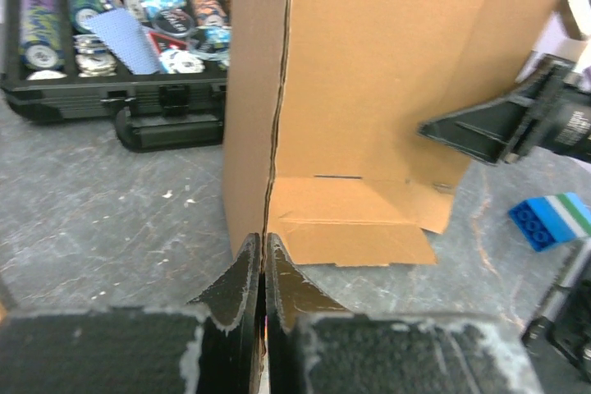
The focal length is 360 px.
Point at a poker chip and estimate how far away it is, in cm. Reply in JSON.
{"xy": [179, 61], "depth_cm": 41.6}
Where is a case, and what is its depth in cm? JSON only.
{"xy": [164, 107], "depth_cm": 40.5}
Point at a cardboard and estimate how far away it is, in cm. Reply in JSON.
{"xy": [338, 182], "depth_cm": 44.3}
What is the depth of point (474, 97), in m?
0.37
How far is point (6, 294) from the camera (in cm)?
29.0
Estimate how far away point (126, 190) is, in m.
0.37
